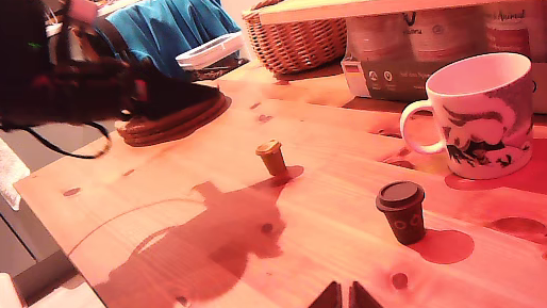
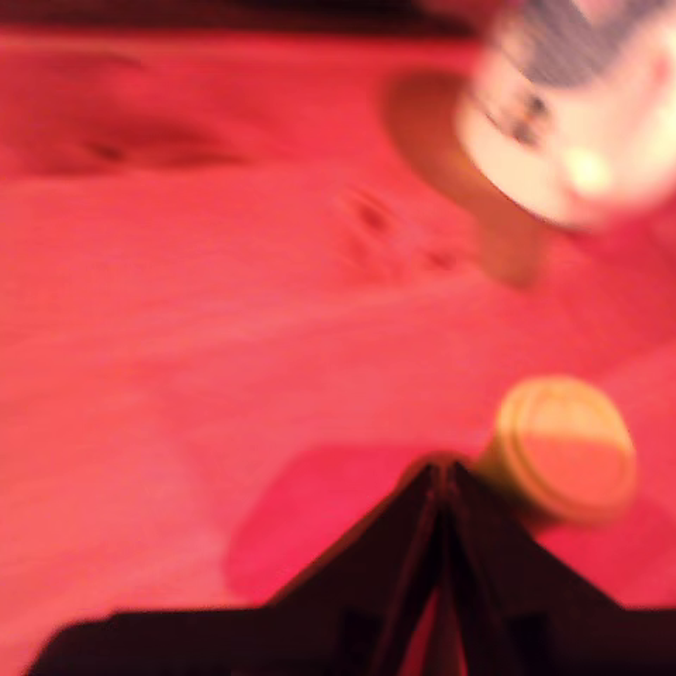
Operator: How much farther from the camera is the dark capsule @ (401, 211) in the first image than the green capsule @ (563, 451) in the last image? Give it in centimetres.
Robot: 23.8 centimetres
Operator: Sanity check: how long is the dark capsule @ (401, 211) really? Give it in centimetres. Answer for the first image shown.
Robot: 4.8 centimetres
